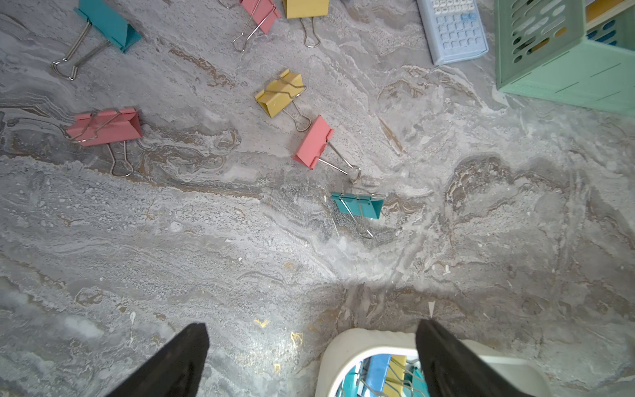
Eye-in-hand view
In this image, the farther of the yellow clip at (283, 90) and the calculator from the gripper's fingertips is the calculator.
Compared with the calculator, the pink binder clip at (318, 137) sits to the left in the photo.
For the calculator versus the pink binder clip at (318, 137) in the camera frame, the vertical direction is up.
